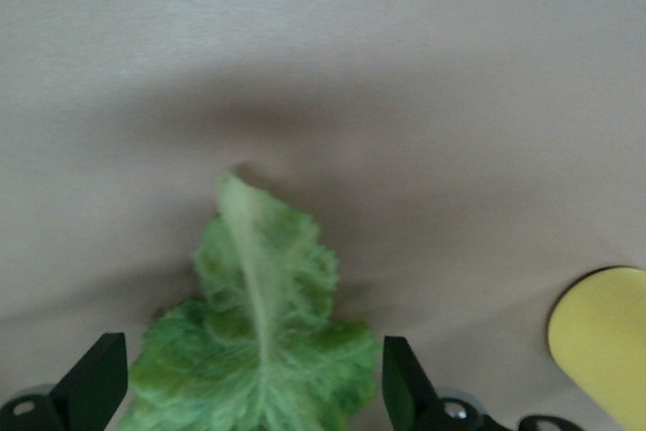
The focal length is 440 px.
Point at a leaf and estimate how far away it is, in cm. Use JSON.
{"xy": [246, 371], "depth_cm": 19.2}
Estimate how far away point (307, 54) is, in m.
0.174
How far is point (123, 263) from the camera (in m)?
0.192
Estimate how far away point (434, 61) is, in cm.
17.9
